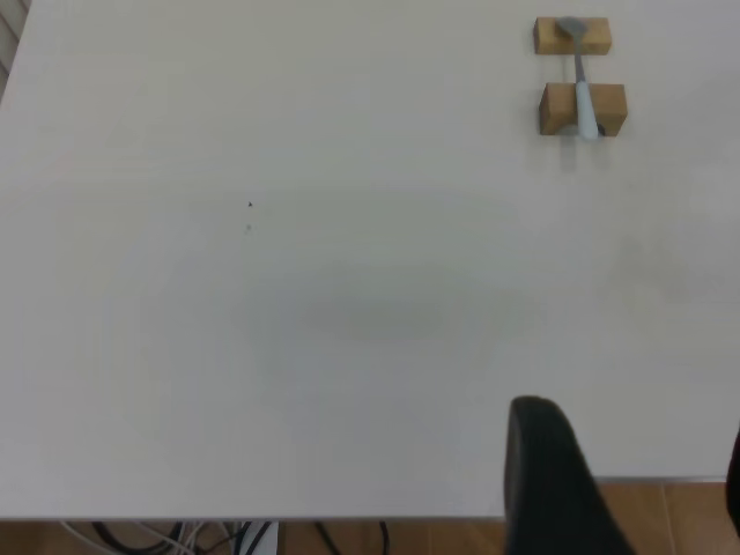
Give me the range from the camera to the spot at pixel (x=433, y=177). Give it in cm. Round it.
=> The depth is 56 cm.
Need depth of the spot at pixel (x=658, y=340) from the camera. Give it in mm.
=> I'd say 502 mm.
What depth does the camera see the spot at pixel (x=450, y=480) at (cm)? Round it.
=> Its depth is about 46 cm.
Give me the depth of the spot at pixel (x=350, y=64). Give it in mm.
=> Looks like 606 mm.
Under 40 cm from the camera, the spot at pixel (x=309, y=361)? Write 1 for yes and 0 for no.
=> 0
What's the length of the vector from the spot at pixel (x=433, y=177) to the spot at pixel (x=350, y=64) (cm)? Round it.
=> roughly 13 cm
